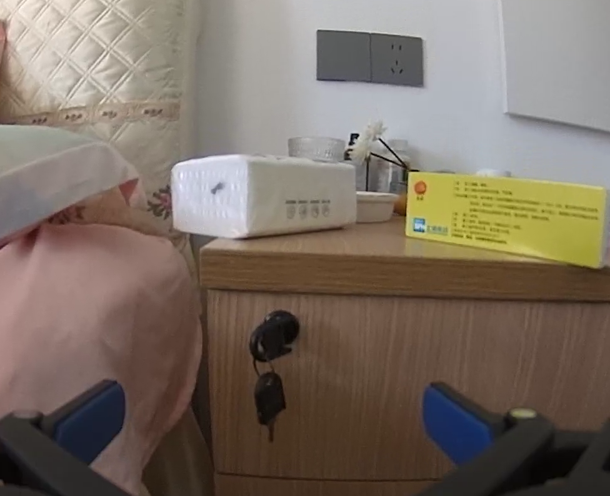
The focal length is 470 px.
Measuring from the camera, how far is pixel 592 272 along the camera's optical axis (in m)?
0.27

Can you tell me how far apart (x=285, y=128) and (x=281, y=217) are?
1.343 ft

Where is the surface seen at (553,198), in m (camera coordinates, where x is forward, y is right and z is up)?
(0.277, 0.166, 0.035)

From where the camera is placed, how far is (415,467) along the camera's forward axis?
307 millimetres

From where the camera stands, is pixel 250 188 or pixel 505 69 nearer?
pixel 250 188

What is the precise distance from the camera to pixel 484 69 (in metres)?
0.70

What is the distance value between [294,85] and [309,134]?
0.08 metres

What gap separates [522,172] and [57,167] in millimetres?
694

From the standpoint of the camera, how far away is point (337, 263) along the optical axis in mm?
277

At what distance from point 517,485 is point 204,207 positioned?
0.30 m

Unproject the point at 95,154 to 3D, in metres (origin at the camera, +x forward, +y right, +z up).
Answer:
(0.399, -0.196, 0.091)

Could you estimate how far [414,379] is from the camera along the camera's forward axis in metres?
0.30

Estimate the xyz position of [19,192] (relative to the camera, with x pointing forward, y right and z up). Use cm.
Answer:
(31.7, -22.7, 4.7)

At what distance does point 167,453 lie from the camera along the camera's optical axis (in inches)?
16.21

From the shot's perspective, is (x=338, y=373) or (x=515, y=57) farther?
(x=515, y=57)

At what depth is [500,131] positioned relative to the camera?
71.4 cm

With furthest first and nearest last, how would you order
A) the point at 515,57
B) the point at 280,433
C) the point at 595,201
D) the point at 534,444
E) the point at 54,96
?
the point at 515,57 > the point at 54,96 > the point at 280,433 > the point at 595,201 > the point at 534,444

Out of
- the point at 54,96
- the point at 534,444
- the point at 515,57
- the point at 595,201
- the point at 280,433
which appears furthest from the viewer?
the point at 515,57

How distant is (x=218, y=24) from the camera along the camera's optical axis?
682mm

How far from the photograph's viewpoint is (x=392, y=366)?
11.62 inches

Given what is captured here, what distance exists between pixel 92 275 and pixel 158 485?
0.23m

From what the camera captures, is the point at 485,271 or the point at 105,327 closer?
the point at 485,271

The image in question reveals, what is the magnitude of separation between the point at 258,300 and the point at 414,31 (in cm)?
59.6
